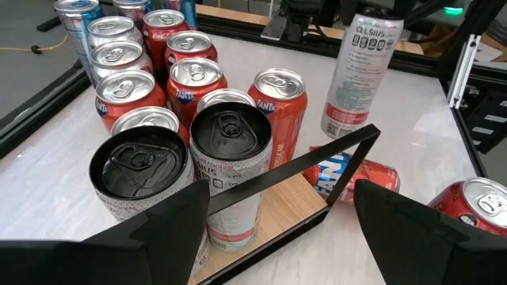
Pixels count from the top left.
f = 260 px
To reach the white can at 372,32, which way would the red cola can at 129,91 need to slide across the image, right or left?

right

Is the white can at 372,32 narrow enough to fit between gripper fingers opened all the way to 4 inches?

Yes

